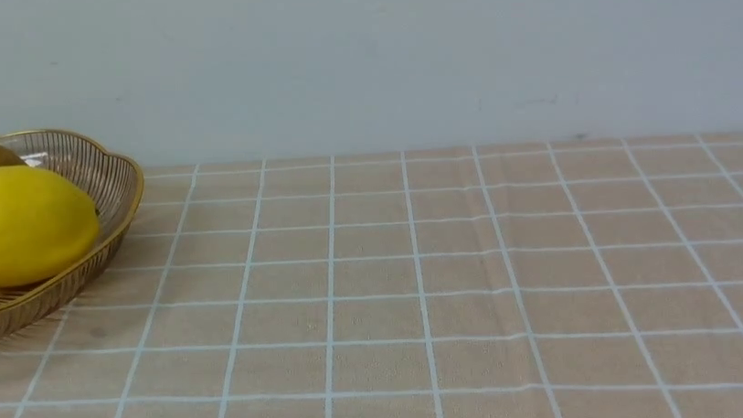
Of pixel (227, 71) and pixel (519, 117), pixel (227, 71) is higher.
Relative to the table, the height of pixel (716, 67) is 4.4 cm.
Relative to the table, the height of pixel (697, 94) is 2.5 cm.
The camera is 24.2 cm above the table.
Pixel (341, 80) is 5.0 cm above the table.
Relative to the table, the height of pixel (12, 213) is 5.2 cm.
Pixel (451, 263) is 0.0 cm above the table.
